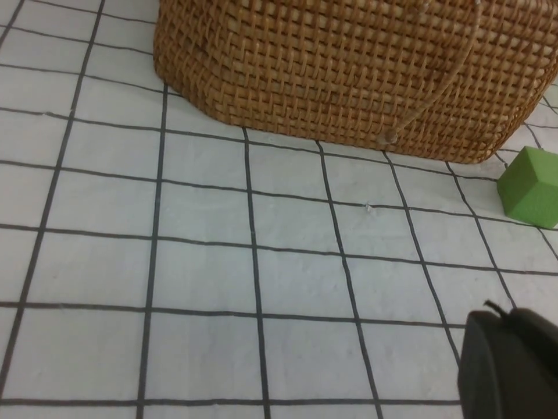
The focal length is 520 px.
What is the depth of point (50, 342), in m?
0.197
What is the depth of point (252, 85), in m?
0.299
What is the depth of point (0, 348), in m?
0.190
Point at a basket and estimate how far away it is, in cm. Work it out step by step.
Pixel: (357, 69)
Opposite edges: (164, 82), (551, 82)
Size in the image = 551 - 164 = 387 px
Real size ≈ 23.9 cm
Depth = focal length × real size / size in the image = 520 × 23.9 / 387 = 32.1 cm
